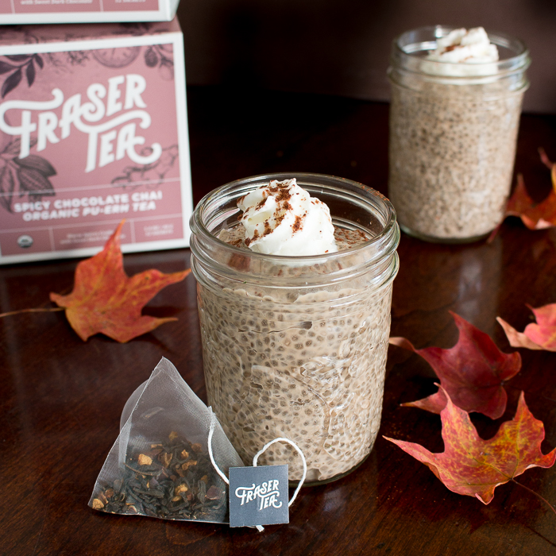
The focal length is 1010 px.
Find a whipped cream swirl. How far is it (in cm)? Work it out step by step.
Location: (286, 221)
Opposite edges: (237, 203), (335, 241)
Size in pixels = √((335 - 237)² + (241 - 203)²) = 105 px
True size ≈ 3.5 cm
Depth = focal length × true size / size in pixels = 1010 × 3.5 / 105 = 33.7 cm
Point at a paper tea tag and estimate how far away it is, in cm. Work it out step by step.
Location: (258, 496)
Opposite edges: (236, 527), (280, 465)
Size in pixels = √((280 - 236)² + (527 - 465)²) = 76 px
True size ≈ 2.6 cm
Depth = focal length × true size / size in pixels = 1010 × 2.6 / 76 = 34.6 cm
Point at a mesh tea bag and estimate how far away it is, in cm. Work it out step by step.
Location: (165, 456)
Opposite edges: (162, 518), (170, 362)
Size in pixels = √((170 - 162)² + (518 - 362)²) = 156 px
True size ≈ 5.5 cm
Depth = focal length × true size / size in pixels = 1010 × 5.5 / 156 = 35.6 cm
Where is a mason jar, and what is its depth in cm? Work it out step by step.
Location: (298, 329)
Opposite edges: (291, 174), (310, 481)
Size in pixels = √((310 - 291)² + (481 - 174)²) = 308 px
True size ≈ 10.4 cm
Depth = focal length × true size / size in pixels = 1010 × 10.4 / 308 = 34.1 cm
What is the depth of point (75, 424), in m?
0.395
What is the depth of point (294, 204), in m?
0.342
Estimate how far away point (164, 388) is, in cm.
36.3
